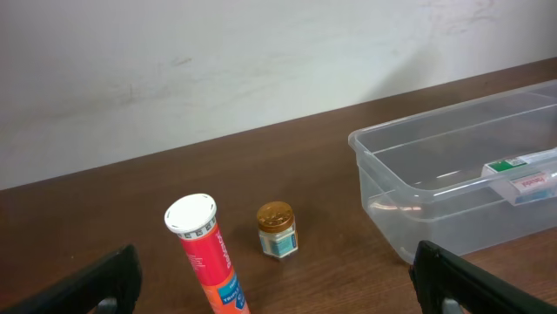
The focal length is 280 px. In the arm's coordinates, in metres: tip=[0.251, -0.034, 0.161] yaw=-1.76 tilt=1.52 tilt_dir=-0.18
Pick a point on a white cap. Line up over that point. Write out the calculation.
White cap: pixel (192, 210)
Going straight down, the gripper lands: below the image
Gap right in the image ≈ -0.060 m
Gap up in the image ≈ 0.072 m
Image right, in the arm's axes = (cos(yaw), sin(yaw)) = (cos(-1.76), sin(-1.76)) = (-0.188, -0.982)
Image up, in the arm's axes = (-sin(yaw), cos(yaw)) = (0.982, -0.188)
Move = gap right × image right + gap up × image up = -0.060 × (-0.188, -0.982) + 0.072 × (0.982, -0.188) = (0.082, 0.045) m
Target = tip + move = (0.251, -0.034) + (0.082, 0.045) = (0.333, 0.011) m
Length of the move = √(0.082² + 0.045²) = 0.094 m
Already lined up (within 0.02 m)? 0.094 ≥ 0.02, so no
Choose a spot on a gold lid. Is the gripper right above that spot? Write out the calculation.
Gold lid: pixel (275, 214)
Going straight down, the gripper lands: below the image
Gap right in the image ≈ -0.022 m
Gap up in the image ≈ 0.162 m
Image right, in the arm's axes = (cos(yaw), sin(yaw)) = (cos(-1.76), sin(-1.76)) = (-0.188, -0.982)
Image up, in the arm's axes = (-sin(yaw), cos(yaw)) = (0.982, -0.188)
Move = gap right × image right + gap up × image up = -0.022 × (-0.188, -0.982) + 0.162 × (0.982, -0.188) = (0.163, -0.009) m
Target = tip + move = (0.251, -0.034) + (0.163, -0.009) = (0.414, -0.043) m
Length of the move = √(0.163² + (-0.009)²) = 0.163 m
Lined up (within 0.02 m)? 0.163 ≥ 0.02, so no
